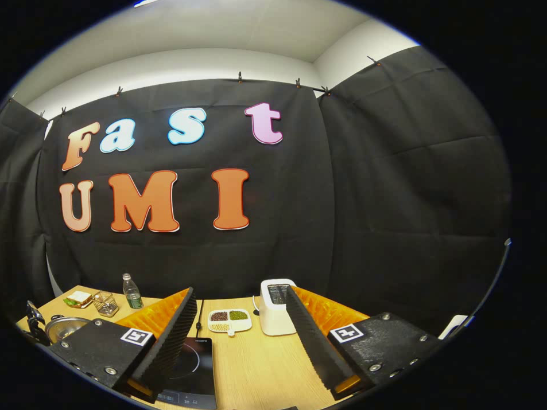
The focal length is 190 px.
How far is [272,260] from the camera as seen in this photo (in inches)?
36.60

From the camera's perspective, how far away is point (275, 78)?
1121mm

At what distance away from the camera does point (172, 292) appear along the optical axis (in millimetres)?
739

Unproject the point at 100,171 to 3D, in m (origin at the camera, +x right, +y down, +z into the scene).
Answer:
(-0.896, -0.221, 0.632)

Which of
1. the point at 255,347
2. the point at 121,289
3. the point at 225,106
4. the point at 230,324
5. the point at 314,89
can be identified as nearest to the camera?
the point at 255,347

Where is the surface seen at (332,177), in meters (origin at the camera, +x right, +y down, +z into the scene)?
(0.364, -0.189, 1.079)

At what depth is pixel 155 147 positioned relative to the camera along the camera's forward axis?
759mm

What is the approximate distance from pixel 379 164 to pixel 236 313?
1017 mm

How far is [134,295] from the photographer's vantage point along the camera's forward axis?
46.8 centimetres

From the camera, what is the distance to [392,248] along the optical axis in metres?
0.707

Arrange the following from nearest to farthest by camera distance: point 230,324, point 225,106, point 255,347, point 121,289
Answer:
point 255,347
point 230,324
point 121,289
point 225,106

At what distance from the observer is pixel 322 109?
1.168m

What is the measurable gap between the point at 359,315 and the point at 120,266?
104.0 centimetres

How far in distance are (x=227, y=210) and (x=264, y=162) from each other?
13.65 inches

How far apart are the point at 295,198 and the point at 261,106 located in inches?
26.39

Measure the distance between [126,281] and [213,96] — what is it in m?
1.196

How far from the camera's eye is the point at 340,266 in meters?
0.940

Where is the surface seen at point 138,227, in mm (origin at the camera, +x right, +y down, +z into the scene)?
(-642, 122, 703)

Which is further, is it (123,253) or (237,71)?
(237,71)

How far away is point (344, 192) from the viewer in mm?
1003

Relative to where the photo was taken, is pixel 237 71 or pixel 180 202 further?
pixel 237 71

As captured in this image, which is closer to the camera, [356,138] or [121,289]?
[121,289]

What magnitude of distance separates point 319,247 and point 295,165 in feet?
1.770
